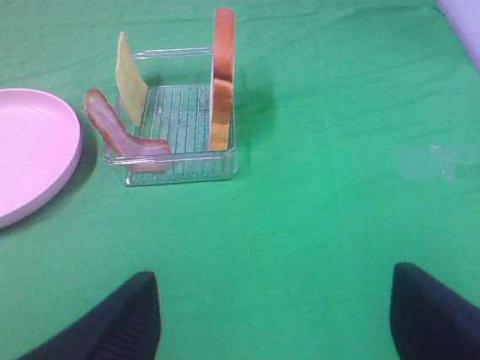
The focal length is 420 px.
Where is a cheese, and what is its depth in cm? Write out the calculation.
Pixel: (130, 77)
Edges: (120, 32), (140, 125)
Apparent span = sqrt((140 - 120)^2 + (125 - 32)^2) = 95 px
Real span ≈ 10.9 cm
Distance = focal length * real span / apparent span = 420 * 10.9 / 95 = 48.2 cm
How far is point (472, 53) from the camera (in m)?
0.63
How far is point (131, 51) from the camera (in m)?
0.61
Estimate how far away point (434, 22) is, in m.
0.65
